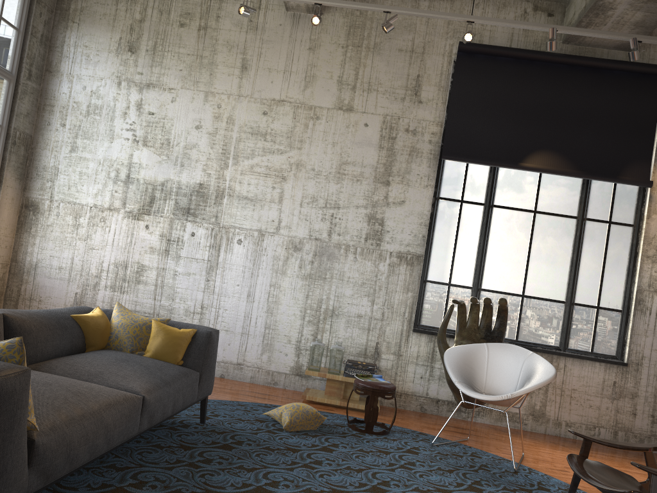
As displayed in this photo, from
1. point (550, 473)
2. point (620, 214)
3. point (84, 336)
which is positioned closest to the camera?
point (84, 336)

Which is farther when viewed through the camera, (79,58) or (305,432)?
(79,58)

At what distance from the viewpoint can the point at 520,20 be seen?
6.95 metres

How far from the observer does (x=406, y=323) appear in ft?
22.6

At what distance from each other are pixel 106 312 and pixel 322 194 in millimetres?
3190

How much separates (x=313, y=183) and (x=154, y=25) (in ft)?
9.58

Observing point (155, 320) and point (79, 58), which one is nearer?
point (155, 320)

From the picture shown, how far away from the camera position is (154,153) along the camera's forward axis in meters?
7.21

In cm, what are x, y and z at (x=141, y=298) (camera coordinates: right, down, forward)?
(-235, 42, 714)

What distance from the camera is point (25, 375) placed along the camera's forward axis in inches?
87.9

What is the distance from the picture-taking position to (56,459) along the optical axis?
2.53 metres

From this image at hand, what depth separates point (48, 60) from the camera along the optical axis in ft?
24.2

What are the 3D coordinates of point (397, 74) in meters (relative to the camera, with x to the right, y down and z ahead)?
(0.85, -2.35, 7.03)

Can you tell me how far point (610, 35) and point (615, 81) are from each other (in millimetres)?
1117

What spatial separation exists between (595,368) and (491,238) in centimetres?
194

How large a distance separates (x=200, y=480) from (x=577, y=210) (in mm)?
5456

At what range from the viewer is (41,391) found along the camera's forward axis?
9.32ft

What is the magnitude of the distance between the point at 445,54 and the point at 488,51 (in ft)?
1.68

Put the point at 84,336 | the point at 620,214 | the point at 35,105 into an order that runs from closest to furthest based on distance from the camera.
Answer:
the point at 84,336 < the point at 620,214 < the point at 35,105

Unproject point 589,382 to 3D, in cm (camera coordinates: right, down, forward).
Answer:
(307, 138, 669)

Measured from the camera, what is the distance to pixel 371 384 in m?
5.41

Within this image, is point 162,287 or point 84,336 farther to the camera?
point 162,287

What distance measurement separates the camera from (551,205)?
6921mm
